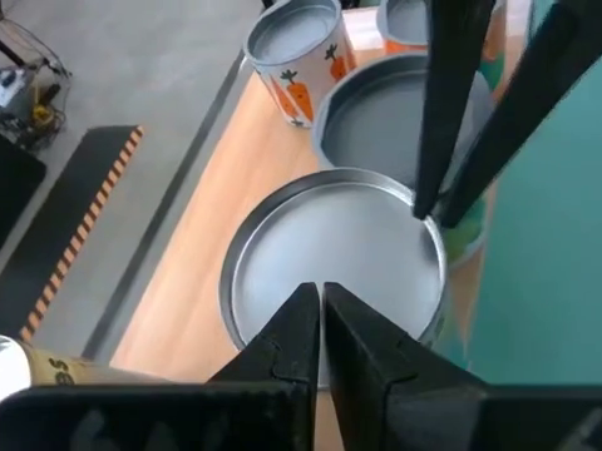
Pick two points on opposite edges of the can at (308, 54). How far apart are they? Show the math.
True size ≈ 5.7 cm
Endpoints: (263, 82), (345, 33)
Apparent size = √((345 - 263)² + (82 - 33)²) = 96 px
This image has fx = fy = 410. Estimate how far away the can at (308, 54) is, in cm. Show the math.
Depth = focal length × true size / apparent size = 410 × 5.7 / 96 = 24.3 cm
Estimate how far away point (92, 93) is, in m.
2.563
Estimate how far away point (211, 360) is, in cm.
22.7
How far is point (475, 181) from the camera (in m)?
0.095
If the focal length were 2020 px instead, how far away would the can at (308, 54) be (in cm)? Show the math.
Depth = focal length × true size / apparent size = 2020 × 5.7 / 96 = 119.9 cm
